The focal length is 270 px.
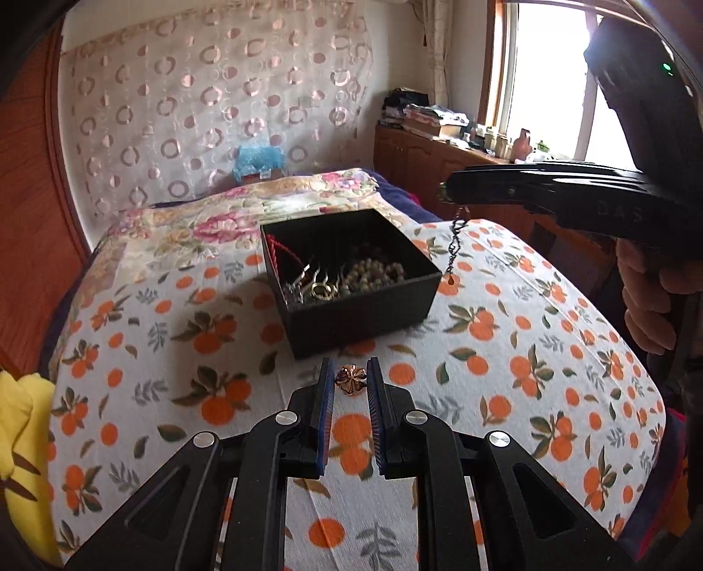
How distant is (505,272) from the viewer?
0.321m

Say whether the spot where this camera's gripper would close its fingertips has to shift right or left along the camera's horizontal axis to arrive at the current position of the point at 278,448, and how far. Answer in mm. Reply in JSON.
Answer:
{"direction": "left", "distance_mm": 20}

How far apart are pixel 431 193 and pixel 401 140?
50.1cm

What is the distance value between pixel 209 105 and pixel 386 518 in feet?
6.851

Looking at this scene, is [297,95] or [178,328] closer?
[178,328]

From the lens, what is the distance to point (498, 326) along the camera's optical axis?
0.248 m

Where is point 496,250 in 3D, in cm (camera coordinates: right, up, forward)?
(21.9, 7.2, 36.0)

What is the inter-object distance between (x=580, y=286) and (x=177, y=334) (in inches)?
62.96

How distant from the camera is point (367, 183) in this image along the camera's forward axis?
1.307 meters

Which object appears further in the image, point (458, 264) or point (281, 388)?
point (458, 264)

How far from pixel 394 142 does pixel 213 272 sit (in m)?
1.993

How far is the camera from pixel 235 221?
0.976 meters

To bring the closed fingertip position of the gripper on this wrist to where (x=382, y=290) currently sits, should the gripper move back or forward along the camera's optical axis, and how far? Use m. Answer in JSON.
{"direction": "forward", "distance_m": 0.060}

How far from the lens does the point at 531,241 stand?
45.42 inches

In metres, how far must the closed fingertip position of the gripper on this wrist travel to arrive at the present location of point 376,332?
0.098

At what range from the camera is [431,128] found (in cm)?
146.9

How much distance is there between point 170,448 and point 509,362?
0.948 feet

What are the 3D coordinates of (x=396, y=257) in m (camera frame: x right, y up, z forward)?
(0.044, 0.041, 0.263)

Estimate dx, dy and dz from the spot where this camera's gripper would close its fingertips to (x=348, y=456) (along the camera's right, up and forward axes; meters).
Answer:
(-0.001, -0.068, 0.024)

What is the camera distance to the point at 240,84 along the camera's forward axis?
1290 mm

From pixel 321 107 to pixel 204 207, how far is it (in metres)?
1.232

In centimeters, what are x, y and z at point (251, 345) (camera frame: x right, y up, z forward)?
(-8.4, -4.0, 21.4)

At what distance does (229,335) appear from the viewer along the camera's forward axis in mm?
220

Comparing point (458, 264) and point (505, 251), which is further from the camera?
point (505, 251)

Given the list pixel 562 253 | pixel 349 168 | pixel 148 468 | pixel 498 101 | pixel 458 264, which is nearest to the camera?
pixel 148 468

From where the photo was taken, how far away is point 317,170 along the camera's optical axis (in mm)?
1956

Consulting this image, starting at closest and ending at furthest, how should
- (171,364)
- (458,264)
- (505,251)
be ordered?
(171,364) < (458,264) < (505,251)
